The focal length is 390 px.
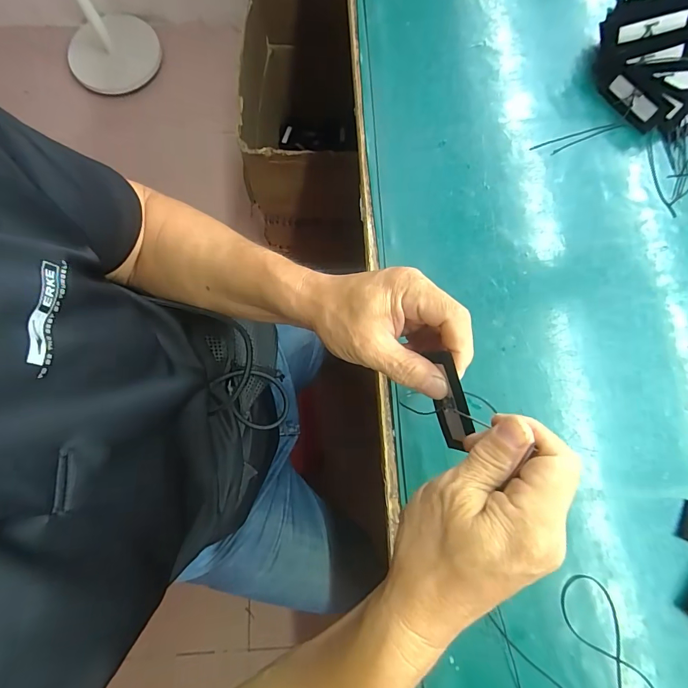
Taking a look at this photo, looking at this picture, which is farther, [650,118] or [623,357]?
[650,118]

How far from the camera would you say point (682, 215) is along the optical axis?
408mm

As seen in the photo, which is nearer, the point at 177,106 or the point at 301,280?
the point at 301,280

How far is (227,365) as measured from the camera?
0.398 metres

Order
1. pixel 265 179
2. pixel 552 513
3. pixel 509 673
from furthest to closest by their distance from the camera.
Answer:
pixel 265 179 > pixel 509 673 > pixel 552 513

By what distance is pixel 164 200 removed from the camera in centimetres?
35.1

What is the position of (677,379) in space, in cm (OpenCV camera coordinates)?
(31.3, 3.3, 37.0)

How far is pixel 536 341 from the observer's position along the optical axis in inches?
14.74

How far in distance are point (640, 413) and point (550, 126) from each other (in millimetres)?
309

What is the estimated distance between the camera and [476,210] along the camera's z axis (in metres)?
0.401

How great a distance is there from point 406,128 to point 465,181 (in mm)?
85

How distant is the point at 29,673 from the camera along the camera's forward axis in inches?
7.34

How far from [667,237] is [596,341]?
139 mm

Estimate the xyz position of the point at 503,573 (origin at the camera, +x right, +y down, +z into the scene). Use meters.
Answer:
(0.076, 0.109, 0.187)

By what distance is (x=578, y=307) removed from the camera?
380mm

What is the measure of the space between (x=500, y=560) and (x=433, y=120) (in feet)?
1.350

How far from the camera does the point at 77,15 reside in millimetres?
1196

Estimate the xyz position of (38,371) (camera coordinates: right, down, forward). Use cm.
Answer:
(-15.2, 1.4, 19.7)

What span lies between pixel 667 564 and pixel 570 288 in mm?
253

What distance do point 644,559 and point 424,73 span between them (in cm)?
51.8

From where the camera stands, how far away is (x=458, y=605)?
196 mm

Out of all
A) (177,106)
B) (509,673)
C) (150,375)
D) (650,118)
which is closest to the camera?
(150,375)

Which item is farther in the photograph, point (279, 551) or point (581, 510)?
point (279, 551)
